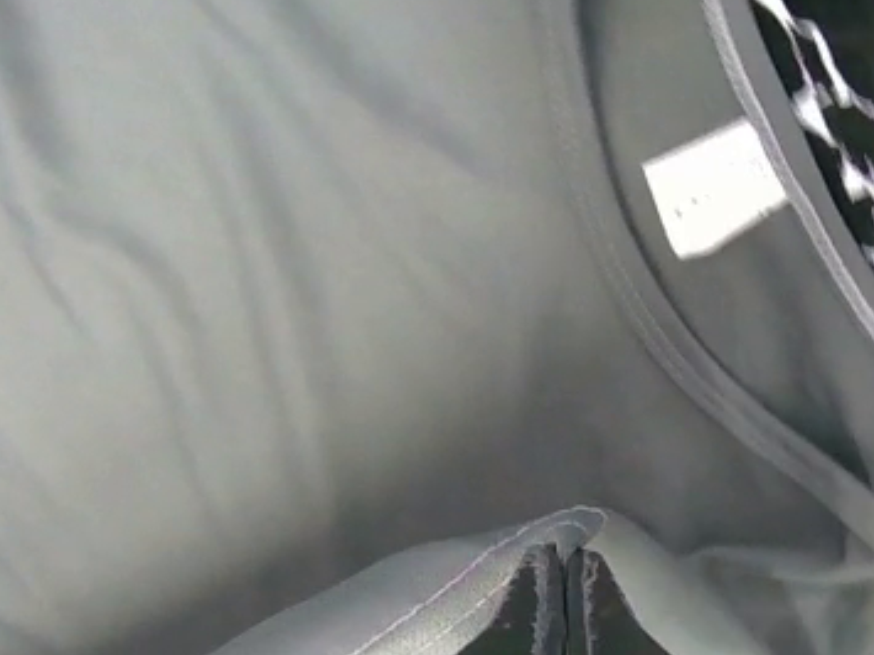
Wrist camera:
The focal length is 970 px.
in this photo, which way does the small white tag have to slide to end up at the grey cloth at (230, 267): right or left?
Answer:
Left
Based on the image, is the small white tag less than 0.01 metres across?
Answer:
No
